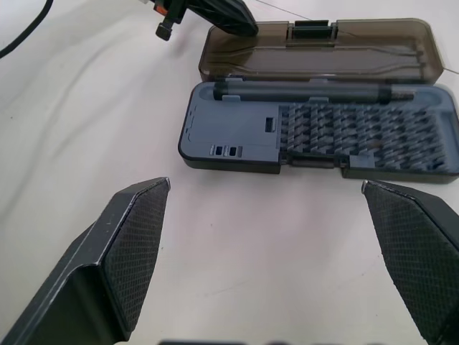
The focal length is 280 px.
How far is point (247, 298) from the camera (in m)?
0.173
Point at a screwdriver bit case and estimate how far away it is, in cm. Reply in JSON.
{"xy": [251, 111], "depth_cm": 22.6}
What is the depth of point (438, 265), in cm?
6.4
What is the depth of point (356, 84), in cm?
22.6
